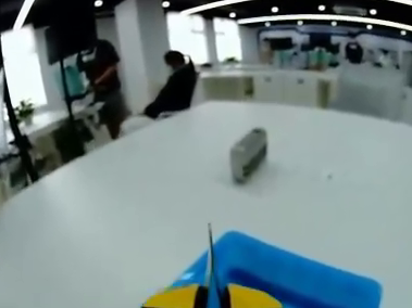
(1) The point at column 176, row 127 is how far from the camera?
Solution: Roughly 31.9in from the viewpoint.
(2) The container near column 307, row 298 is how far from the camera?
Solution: Roughly 7.2in from the viewpoint.
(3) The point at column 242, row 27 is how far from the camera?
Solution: Roughly 204.1in from the viewpoint.
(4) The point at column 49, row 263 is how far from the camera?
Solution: Roughly 10.5in from the viewpoint.
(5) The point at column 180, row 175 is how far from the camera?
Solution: Roughly 18.8in from the viewpoint.
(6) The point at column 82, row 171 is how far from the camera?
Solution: Roughly 22.6in from the viewpoint.
